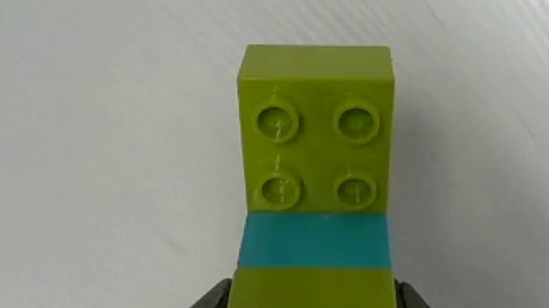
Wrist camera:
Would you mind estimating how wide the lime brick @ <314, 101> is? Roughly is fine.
I'd estimate 0.03 m.

